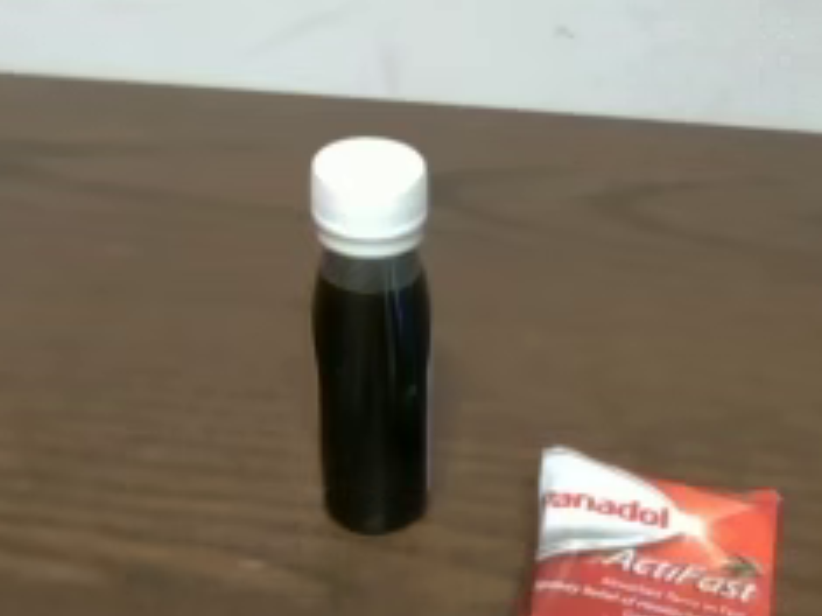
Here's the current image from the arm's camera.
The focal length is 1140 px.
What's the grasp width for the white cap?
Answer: I'd put it at 3 centimeters.
